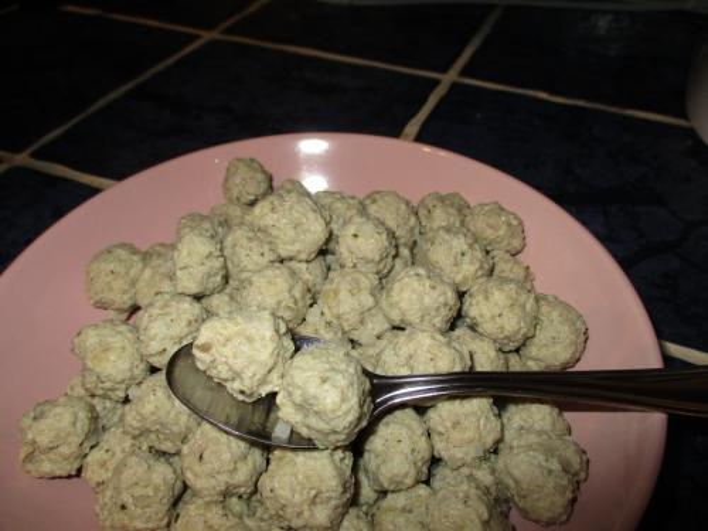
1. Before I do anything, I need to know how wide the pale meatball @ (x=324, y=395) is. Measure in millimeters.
28
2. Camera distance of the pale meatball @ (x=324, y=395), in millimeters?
234
